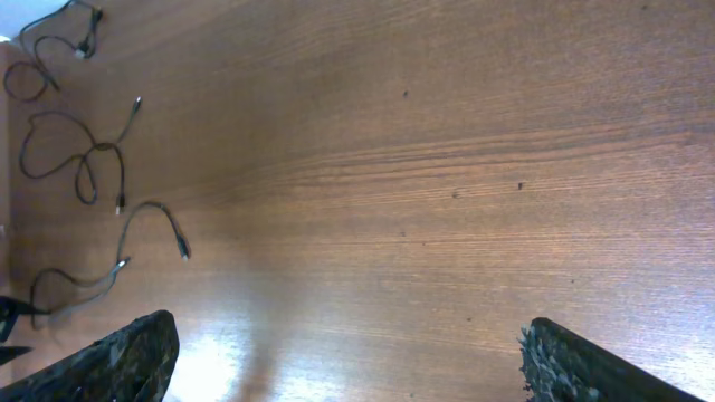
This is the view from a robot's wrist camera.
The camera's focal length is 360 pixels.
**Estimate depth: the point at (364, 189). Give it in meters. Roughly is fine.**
~0.41 meters

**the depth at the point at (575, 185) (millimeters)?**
~322 millimeters

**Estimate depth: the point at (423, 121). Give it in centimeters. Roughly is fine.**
~39 centimeters

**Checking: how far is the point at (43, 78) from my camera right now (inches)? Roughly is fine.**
~29 inches

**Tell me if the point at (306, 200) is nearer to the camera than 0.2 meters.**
no

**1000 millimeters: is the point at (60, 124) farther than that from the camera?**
no

